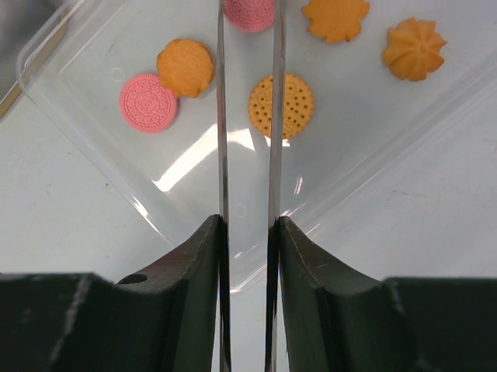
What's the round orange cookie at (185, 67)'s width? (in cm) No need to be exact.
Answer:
4
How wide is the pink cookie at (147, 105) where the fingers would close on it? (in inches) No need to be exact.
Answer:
2
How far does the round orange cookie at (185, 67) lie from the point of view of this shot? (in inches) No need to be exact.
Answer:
9
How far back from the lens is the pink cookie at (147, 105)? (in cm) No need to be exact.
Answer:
23
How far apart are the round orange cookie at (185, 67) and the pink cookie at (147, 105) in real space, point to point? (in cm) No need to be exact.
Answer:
4
